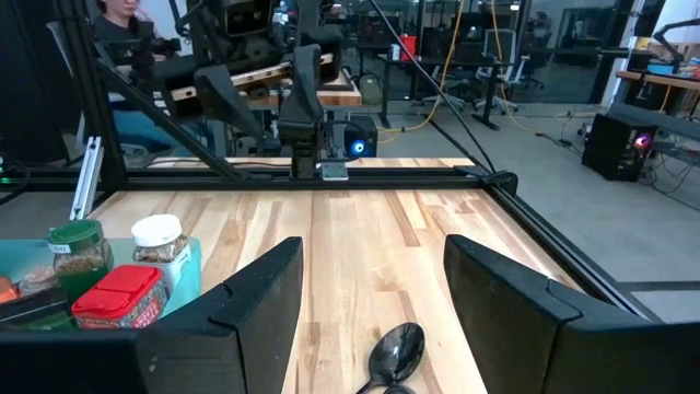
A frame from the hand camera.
> What's the z-distance of point (432, 61) from the camera (metres)?
About 4.08 m.
> Say how far point (458, 74) is from point (434, 271). (in metres)
About 4.70 m.
> please estimate depth for point (605, 66)
(in metres)
About 4.54 m.
